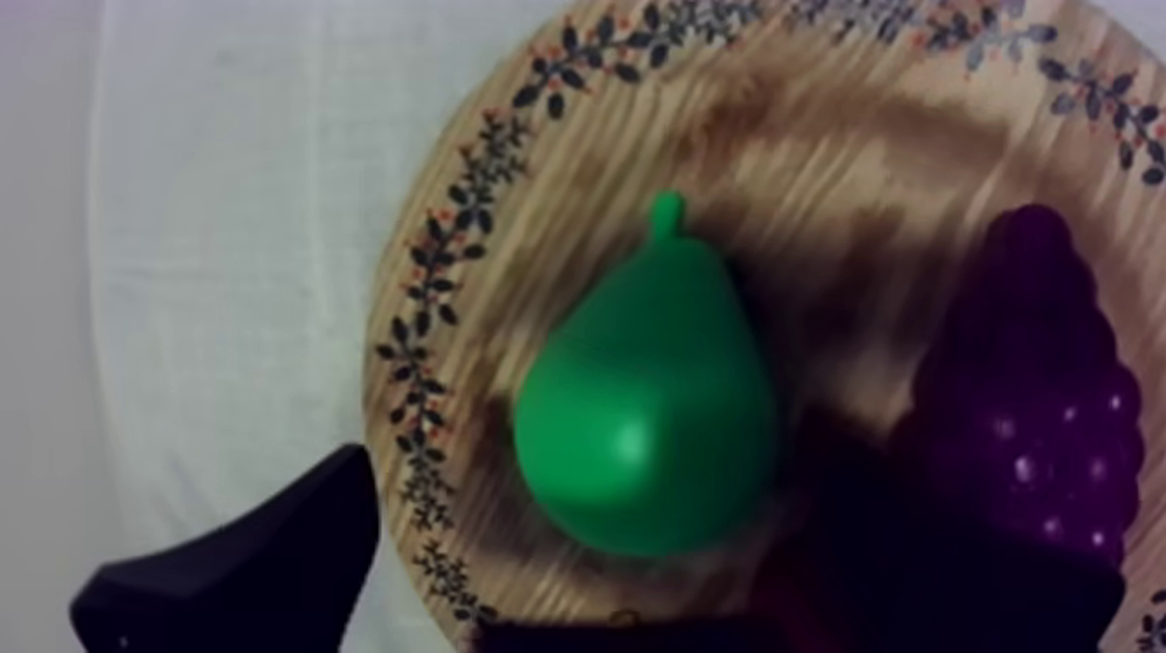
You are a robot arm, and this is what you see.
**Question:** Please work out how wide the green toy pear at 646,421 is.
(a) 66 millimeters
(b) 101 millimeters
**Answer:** (a)

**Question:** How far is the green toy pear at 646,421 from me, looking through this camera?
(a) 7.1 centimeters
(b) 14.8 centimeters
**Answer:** (b)

